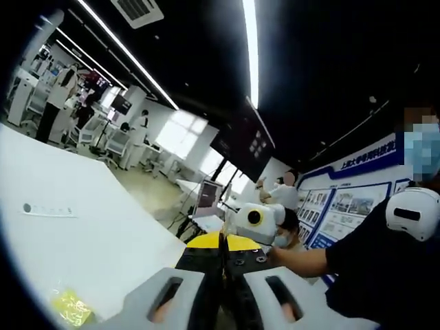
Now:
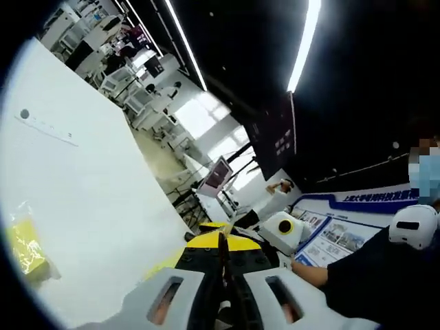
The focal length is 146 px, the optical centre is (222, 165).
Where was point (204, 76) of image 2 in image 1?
[171, 96]
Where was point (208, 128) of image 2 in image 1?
[192, 144]
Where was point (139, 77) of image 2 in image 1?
[111, 119]
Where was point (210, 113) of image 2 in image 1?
[189, 129]
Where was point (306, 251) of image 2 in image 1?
[321, 229]
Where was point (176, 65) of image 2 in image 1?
[142, 94]
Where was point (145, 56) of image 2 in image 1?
[111, 94]
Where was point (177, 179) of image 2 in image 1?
[179, 203]
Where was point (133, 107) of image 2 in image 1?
[115, 150]
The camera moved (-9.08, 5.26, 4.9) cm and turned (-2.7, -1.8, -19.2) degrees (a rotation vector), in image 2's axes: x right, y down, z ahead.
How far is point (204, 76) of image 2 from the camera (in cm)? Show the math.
Same point in image 1: (171, 96)
Lens distortion: too large to triangulate
Depth by eye ~ 467.2 cm
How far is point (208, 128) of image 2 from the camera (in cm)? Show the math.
Same point in image 1: (192, 144)
Lens distortion: small
Without the rotation = (192, 144) rotated by (2.7, 1.8, 19.2) degrees = (206, 129)
Disparity in x = 206 - 208 = -2 px, too small to triangulate
Depth by eye ~ 511.5 cm
